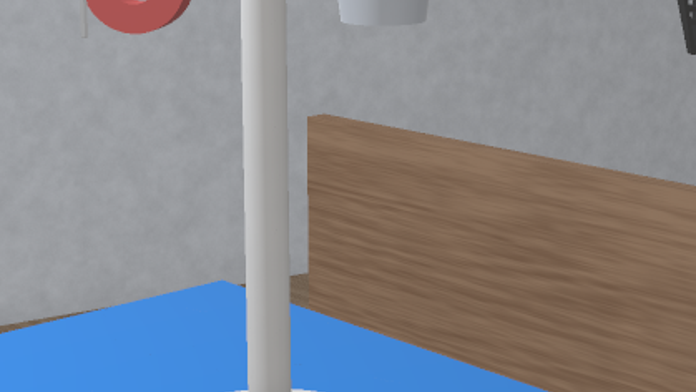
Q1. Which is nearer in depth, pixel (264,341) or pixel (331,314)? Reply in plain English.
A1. Pixel (264,341) is nearer the lens.

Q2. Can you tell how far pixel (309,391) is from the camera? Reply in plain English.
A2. Its depth is about 95.2 cm.

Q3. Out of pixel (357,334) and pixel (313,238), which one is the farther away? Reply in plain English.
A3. Pixel (313,238).

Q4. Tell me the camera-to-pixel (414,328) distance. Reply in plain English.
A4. That's 122.9 cm.

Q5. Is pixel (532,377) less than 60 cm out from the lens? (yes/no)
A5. No.

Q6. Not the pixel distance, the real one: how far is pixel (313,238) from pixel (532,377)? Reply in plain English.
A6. The distance is about 25.6 cm.

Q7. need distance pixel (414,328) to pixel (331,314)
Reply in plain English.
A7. They're about 10.2 cm apart.

